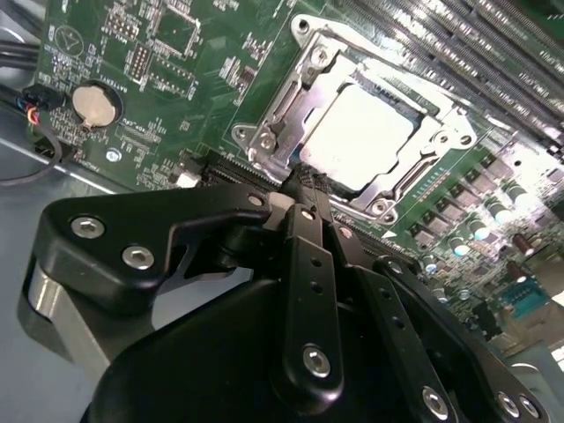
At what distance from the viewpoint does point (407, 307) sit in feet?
0.344

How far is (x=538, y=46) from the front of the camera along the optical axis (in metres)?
0.142

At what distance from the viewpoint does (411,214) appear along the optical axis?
0.194 metres

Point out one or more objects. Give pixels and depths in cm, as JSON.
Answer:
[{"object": "cpu cover", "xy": [287, 109], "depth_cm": 15.9}, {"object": "coin battery", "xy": [95, 104], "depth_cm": 16.2}]

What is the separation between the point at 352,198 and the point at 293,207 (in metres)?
0.071

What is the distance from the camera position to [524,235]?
0.198m

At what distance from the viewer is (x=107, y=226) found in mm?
74

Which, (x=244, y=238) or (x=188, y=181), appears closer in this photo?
(x=244, y=238)

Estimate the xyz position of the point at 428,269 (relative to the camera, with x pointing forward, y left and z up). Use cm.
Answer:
(20.6, -8.8, -3.5)

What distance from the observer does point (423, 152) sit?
171mm

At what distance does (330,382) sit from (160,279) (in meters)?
0.038

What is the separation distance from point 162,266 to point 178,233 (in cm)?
1.5

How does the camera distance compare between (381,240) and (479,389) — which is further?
(381,240)

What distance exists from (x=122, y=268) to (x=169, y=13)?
12.2cm

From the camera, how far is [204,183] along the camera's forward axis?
0.181m

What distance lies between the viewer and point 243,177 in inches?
7.28

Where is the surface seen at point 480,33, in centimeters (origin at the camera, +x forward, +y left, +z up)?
(14.0, -8.1, 7.2)

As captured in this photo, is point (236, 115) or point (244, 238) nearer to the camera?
point (244, 238)
